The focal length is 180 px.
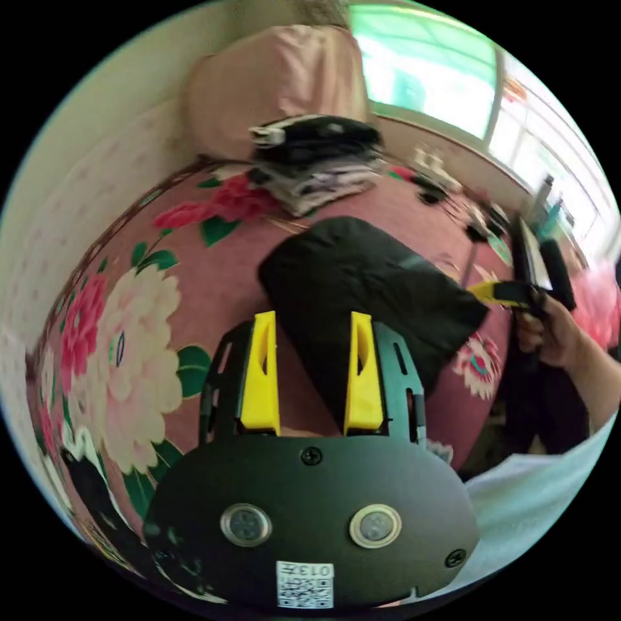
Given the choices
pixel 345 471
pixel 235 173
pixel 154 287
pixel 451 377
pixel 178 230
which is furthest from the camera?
pixel 235 173

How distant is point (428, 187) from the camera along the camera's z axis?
585 mm

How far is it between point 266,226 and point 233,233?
0.104m

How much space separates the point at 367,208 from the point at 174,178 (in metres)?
1.357

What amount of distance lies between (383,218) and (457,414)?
544 millimetres

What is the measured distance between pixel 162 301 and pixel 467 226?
103.1 centimetres

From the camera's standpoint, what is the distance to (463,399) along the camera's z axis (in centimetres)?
26.4

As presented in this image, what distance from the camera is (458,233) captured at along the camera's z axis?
1.534ft

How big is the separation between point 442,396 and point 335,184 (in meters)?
0.608

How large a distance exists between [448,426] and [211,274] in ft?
2.042

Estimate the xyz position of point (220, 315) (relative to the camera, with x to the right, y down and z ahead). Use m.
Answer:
(-0.198, 0.001, 0.359)

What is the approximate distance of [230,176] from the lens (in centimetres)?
71.0

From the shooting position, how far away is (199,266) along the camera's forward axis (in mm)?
432

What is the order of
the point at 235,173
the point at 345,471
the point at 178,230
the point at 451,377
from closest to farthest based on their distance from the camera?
the point at 345,471 < the point at 451,377 < the point at 178,230 < the point at 235,173

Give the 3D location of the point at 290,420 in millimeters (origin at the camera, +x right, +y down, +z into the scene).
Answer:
(-36, 168, 263)

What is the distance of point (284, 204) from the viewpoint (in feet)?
1.623

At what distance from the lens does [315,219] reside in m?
0.491

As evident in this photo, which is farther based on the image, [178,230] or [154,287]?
[178,230]

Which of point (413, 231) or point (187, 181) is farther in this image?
point (187, 181)

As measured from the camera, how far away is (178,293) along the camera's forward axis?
1.295 ft

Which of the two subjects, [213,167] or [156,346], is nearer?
[156,346]

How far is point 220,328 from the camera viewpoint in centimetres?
34.5

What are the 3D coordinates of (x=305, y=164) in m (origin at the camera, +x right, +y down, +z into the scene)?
(-0.022, -0.394, 0.380)
